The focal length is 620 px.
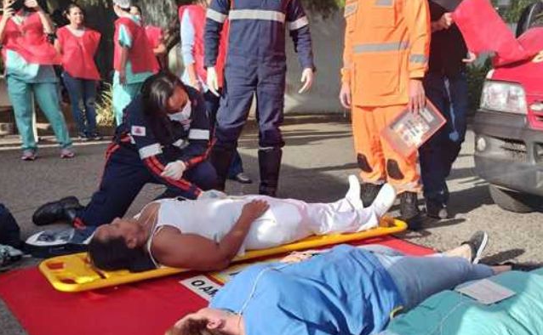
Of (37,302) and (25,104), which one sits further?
(25,104)

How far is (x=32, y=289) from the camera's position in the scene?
346 cm

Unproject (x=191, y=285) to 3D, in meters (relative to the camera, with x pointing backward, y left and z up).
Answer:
(-3.48, 0.46, -0.67)

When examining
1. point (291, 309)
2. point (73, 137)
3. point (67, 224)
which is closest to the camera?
point (291, 309)

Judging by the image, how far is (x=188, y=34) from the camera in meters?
6.41

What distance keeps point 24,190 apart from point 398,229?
3813 millimetres

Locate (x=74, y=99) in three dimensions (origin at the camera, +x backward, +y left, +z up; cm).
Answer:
(-928, 299, 103)

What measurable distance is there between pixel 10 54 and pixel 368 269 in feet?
19.2

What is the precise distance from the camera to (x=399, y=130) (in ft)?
15.0

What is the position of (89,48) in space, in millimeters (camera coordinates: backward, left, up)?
(-9071, 2691, 1771)

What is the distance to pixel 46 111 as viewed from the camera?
7.41 m

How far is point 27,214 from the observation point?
17.2 ft

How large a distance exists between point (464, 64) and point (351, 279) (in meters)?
3.15

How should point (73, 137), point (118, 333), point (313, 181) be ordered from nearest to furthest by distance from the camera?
point (118, 333), point (313, 181), point (73, 137)

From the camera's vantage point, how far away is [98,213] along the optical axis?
4.51m

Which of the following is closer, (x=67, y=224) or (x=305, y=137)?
(x=67, y=224)

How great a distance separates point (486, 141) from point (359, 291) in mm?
2551

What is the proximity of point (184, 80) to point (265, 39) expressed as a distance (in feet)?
6.42

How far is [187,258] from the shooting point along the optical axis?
3414 millimetres

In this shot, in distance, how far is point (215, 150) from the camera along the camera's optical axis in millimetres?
5189

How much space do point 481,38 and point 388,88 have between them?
0.83 meters

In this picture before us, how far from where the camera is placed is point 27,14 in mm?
7446

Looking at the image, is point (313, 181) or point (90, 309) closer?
point (90, 309)
